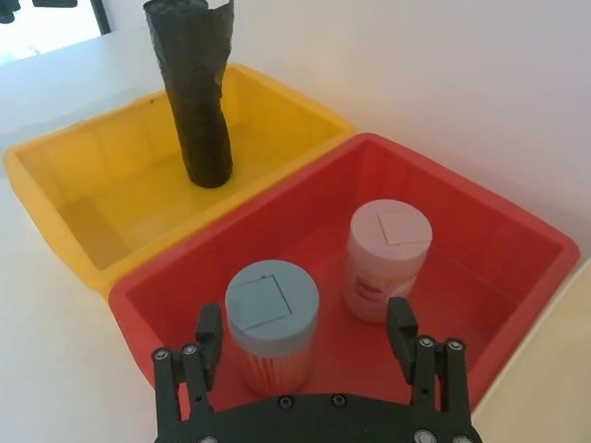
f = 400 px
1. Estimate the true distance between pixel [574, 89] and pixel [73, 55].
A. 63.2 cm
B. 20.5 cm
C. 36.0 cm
A.
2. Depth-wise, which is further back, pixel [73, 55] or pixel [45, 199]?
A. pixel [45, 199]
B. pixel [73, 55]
B.
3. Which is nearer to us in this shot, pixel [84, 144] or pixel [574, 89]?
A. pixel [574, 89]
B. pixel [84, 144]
A.
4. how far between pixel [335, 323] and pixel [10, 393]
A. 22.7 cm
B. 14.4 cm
A.
